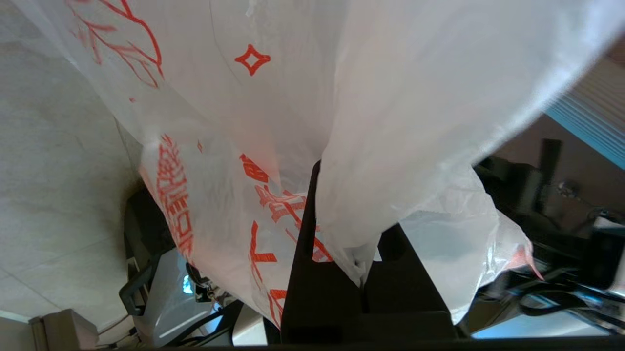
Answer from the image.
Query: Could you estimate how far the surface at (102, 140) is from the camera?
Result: 23.4 in
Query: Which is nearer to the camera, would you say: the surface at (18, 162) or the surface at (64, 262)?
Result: the surface at (18, 162)
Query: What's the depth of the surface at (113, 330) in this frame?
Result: 45.4 in
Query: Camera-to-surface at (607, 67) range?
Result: 25.6 in
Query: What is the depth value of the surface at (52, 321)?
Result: 34.2 in
